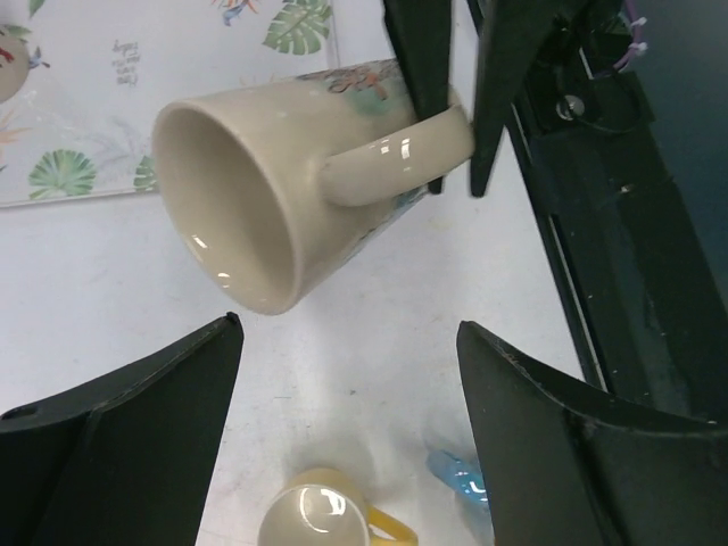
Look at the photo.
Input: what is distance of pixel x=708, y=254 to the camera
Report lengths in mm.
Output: 450 millimetres
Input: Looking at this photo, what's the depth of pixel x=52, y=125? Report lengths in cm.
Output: 47.8 centimetres
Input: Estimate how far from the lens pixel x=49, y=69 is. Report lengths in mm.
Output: 491 millimetres
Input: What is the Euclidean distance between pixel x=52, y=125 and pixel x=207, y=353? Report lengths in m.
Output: 0.497 metres
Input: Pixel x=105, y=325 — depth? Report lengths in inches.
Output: 17.3 inches
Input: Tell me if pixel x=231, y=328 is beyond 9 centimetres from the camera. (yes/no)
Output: yes
